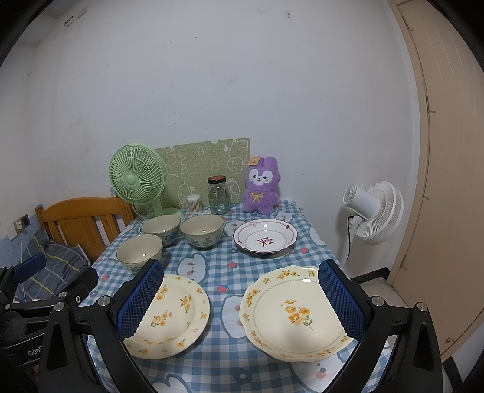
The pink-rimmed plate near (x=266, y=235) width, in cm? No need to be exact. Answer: 17 cm
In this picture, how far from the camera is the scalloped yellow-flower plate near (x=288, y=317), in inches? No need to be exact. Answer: 11 in
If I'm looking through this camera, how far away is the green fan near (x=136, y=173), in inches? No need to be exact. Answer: 20 in
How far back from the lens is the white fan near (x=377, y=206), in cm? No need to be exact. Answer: 62 cm
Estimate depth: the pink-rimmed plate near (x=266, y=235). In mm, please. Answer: 548 mm
